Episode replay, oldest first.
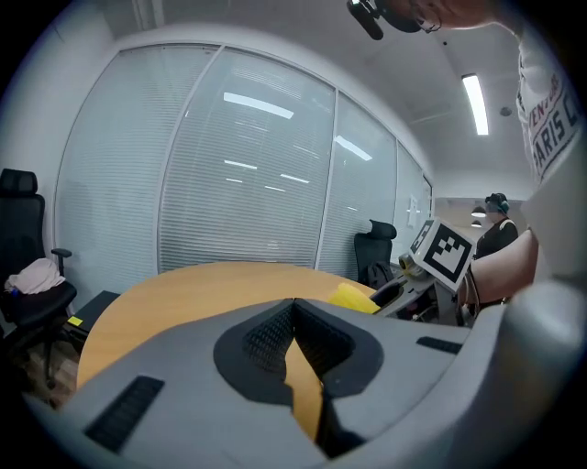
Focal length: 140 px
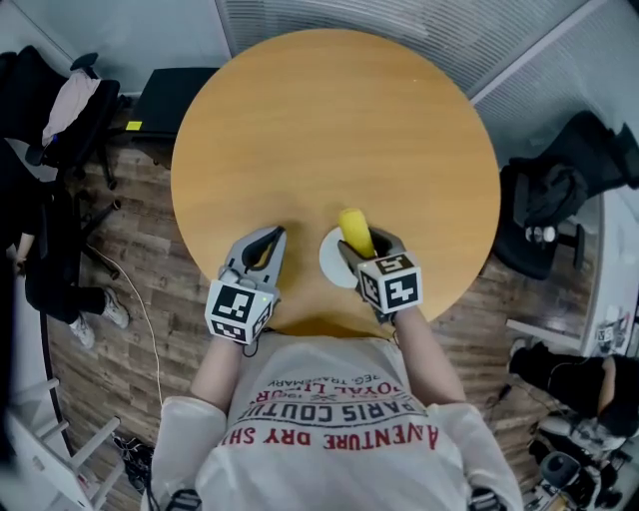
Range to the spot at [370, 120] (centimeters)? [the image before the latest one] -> 116.4 centimetres
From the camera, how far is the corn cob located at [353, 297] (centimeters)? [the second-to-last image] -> 18.0 centimetres
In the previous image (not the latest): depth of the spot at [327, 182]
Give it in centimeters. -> 100.1 centimetres
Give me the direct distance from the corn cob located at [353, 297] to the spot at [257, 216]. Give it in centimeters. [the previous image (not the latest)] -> 74.3 centimetres
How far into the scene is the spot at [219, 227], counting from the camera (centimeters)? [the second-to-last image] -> 74.8 centimetres
